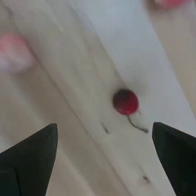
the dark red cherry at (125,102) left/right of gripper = Right
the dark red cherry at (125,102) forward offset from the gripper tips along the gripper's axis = 45 millimeters
